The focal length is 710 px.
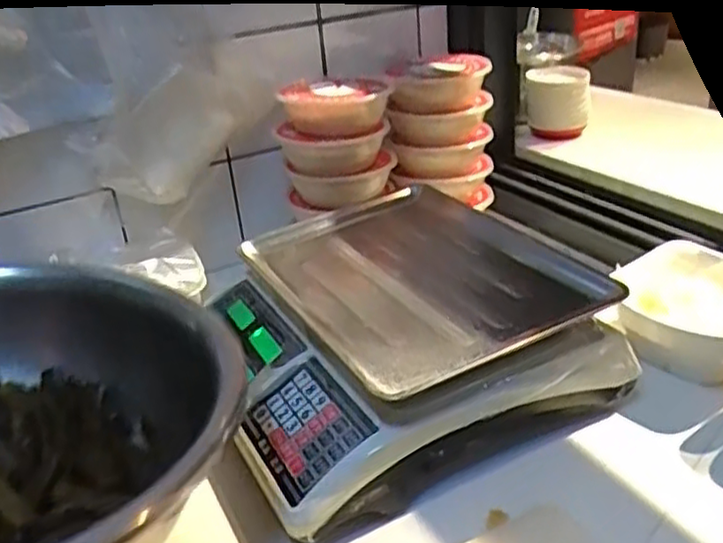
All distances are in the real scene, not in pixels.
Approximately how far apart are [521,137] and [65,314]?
2.550ft

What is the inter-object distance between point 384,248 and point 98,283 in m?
0.373

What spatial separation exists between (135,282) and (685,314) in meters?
0.516

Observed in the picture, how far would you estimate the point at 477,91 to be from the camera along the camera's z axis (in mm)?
947

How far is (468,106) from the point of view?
3.129 ft

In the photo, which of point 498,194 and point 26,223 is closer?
point 26,223

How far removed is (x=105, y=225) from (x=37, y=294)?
0.822 feet

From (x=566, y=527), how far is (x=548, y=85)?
0.778 metres

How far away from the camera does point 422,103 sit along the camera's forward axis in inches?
36.32

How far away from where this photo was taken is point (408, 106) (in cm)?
91.6

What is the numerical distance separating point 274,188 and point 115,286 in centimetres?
38.6

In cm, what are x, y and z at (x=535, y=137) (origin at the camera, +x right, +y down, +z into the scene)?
(27.7, -21.4, 113.0)

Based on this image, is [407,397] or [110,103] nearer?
[407,397]

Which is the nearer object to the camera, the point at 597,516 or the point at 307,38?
the point at 597,516

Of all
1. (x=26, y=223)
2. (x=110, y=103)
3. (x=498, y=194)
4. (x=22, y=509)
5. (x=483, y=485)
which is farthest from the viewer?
(x=498, y=194)

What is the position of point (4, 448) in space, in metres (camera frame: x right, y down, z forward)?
(-0.269, 0.134, 0.534)

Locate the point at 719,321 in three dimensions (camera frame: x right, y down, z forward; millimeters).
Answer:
(341, 48, 675)

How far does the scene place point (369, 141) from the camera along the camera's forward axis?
871 millimetres

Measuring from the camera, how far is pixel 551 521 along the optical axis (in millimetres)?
527

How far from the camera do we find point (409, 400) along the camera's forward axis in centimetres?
52.6

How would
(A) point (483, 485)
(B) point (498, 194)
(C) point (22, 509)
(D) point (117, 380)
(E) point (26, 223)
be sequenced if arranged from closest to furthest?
(C) point (22, 509), (A) point (483, 485), (D) point (117, 380), (E) point (26, 223), (B) point (498, 194)

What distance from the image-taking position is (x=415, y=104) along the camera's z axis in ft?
3.026

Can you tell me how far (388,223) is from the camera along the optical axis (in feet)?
2.784
